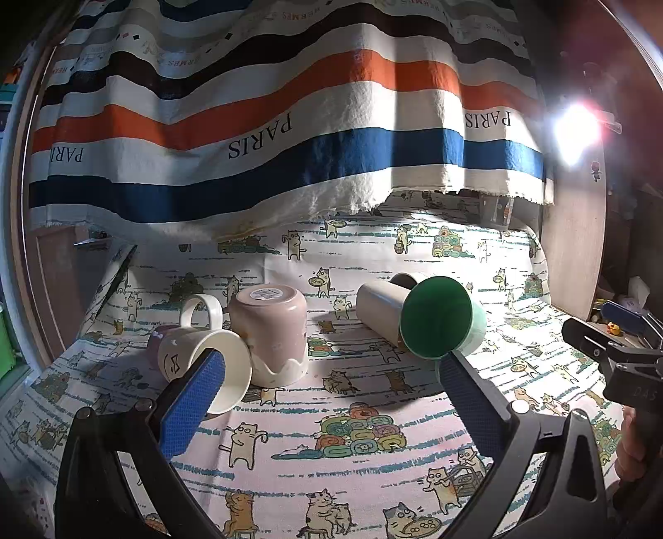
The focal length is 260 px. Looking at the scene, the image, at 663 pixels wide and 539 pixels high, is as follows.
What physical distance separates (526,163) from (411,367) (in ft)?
1.51

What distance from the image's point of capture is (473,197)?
23.78 inches

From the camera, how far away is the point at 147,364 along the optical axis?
9.92 inches

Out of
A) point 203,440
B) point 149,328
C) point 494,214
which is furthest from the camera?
point 494,214

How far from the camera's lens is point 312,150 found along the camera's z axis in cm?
29.9

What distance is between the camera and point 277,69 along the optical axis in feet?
1.05

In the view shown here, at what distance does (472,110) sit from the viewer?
0.40m

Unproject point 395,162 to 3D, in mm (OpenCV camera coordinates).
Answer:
(106, -189, 382)

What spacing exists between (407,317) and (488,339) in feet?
0.53

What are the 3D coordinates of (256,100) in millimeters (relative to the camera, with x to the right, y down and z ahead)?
(-123, -291, 334)

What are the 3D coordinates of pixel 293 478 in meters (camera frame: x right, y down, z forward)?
(-0.027, 0.147, 0.141)

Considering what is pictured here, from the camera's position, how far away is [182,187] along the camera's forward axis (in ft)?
1.09

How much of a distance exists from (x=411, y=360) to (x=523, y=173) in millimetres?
427

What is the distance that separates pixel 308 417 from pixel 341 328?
18.0 cm

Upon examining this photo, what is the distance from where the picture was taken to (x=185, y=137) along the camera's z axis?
0.33 m

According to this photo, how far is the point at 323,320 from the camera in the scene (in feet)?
1.31

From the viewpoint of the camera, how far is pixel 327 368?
280 millimetres

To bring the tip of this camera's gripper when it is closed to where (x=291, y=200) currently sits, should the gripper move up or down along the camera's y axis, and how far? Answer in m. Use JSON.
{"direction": "up", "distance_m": 0.134}

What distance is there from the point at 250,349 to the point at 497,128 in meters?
0.57

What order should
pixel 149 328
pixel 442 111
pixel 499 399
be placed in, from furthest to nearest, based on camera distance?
1. pixel 149 328
2. pixel 442 111
3. pixel 499 399

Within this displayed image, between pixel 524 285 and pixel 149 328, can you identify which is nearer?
pixel 149 328

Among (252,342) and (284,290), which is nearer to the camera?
(252,342)

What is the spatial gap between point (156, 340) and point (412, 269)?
1.383ft

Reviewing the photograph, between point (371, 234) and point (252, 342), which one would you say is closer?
point (252, 342)

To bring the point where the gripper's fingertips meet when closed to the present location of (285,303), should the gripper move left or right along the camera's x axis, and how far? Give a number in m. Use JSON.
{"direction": "left", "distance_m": 0.042}

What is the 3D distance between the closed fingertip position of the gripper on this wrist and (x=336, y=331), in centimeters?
24.2

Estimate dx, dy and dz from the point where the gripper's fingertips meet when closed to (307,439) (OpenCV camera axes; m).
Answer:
(-0.019, 0.100, 0.049)
